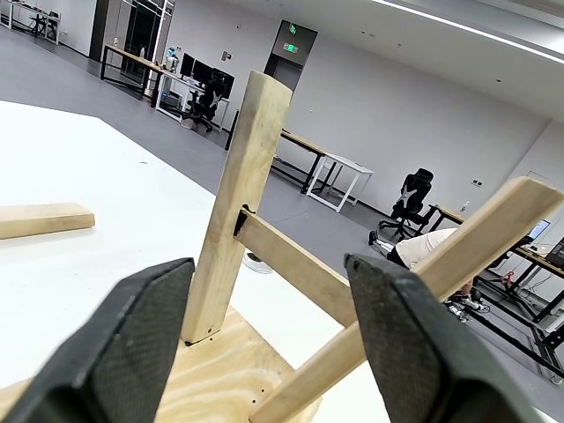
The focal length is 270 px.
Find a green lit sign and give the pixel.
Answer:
[293,29]

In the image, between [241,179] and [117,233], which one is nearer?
[241,179]

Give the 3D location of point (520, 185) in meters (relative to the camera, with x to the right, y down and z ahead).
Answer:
(0.097, -0.019, 0.107)

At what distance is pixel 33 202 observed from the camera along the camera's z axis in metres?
0.322

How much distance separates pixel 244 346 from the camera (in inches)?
9.38

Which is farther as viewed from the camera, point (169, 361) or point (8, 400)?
point (8, 400)

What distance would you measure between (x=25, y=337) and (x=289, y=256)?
20.7 cm

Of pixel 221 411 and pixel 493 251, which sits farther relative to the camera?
pixel 221 411

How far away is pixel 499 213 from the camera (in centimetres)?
11.0

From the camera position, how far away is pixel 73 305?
0.233 m

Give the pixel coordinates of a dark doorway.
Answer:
(284, 66)

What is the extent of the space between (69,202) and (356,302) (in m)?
0.400

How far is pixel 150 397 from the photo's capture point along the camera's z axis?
2.70 inches

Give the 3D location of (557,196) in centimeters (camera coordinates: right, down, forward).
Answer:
(10.7, -1.4, 10.1)

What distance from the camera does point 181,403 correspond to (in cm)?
18.2

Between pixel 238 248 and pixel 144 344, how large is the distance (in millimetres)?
148

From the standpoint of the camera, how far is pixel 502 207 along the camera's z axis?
0.360ft

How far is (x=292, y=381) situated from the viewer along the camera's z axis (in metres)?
0.169

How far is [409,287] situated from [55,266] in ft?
1.030

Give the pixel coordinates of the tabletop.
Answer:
[89, 150]
